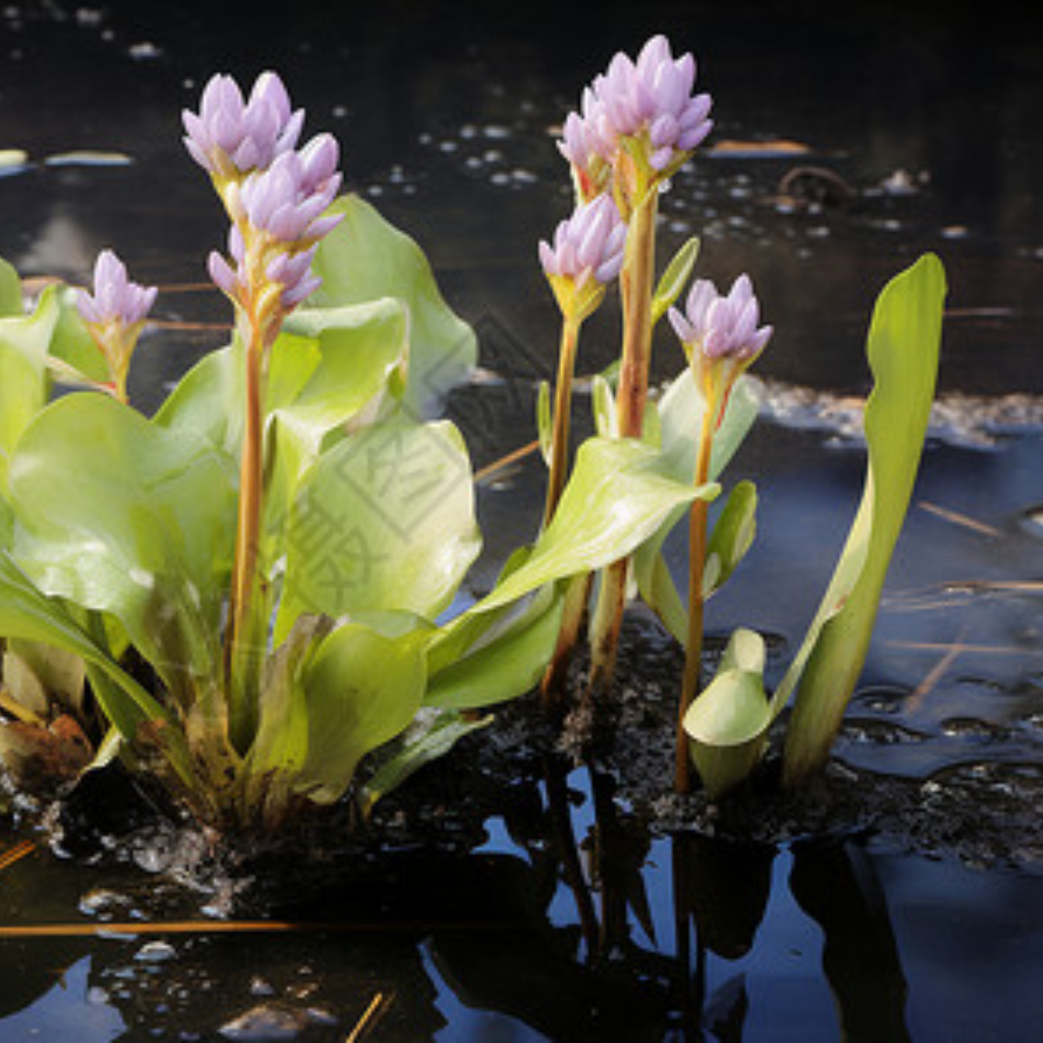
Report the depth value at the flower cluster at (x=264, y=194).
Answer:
29.1 inches from the camera.
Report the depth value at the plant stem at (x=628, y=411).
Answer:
33.2 inches from the camera.
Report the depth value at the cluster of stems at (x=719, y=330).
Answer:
30.9 inches from the camera.
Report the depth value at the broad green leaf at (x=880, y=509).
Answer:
31.5 inches from the camera.
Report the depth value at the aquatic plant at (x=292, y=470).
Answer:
33.8 inches from the camera.
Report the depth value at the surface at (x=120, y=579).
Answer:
31.4 inches from the camera.
